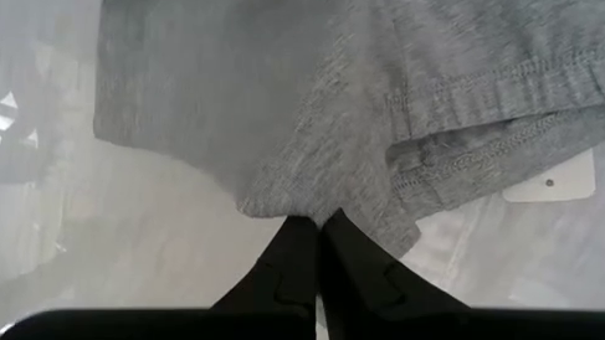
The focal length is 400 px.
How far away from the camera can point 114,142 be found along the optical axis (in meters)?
0.209

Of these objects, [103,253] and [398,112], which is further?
[103,253]

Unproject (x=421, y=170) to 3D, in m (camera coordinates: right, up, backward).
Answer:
(0.049, 0.000, -0.169)

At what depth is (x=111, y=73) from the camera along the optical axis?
200 millimetres

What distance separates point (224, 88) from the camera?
0.623 feet

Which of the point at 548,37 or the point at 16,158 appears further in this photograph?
the point at 16,158

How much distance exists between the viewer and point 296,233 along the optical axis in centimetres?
8.6

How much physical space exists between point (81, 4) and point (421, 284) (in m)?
0.213

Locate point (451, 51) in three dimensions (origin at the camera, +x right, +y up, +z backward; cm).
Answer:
(5.8, 4.7, -16.0)

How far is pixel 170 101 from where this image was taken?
7.80 inches

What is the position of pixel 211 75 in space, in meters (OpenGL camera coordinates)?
(-0.044, 0.046, -0.190)

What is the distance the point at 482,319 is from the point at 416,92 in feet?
0.441

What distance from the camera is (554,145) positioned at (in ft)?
0.540

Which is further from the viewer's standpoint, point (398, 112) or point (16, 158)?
point (16, 158)

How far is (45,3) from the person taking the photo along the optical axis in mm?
200

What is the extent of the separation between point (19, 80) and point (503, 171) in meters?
0.250

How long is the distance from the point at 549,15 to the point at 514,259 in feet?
0.344

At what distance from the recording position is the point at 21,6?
8.00 inches

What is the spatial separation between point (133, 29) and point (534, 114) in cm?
18.2

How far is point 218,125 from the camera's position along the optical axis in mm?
196

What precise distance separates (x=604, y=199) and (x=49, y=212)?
0.927 feet
